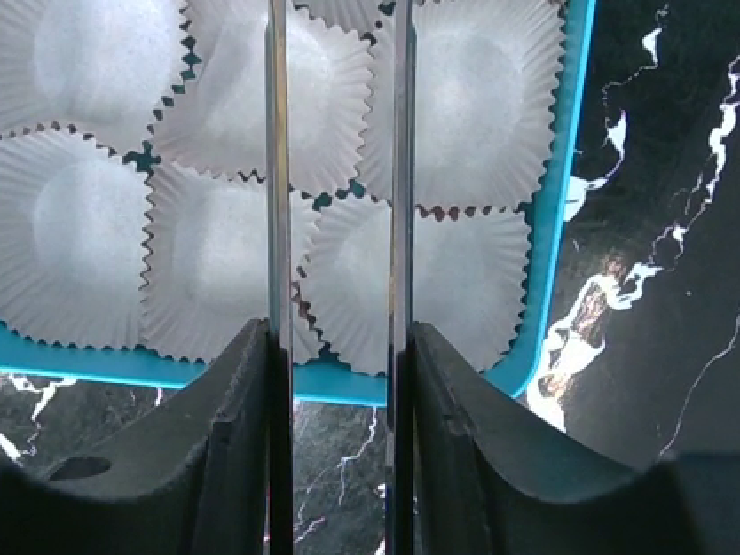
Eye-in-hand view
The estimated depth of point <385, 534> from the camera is 286 millimeters.
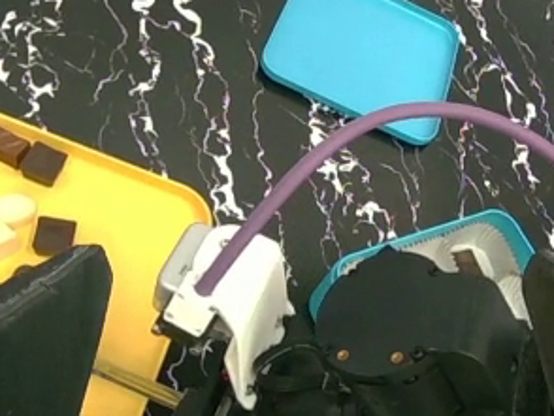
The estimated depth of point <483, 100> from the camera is 763 millimeters.
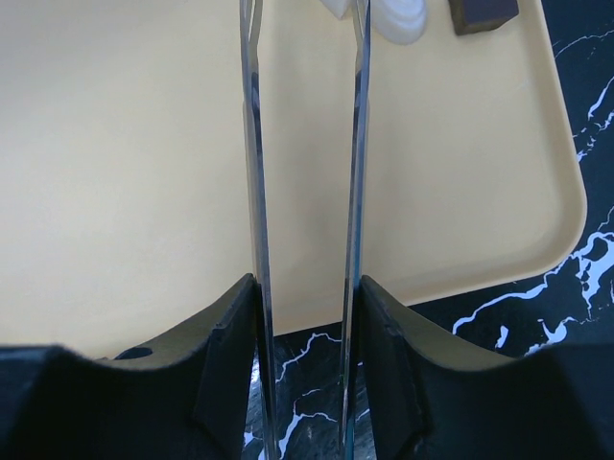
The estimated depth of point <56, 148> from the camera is 182 millimeters.
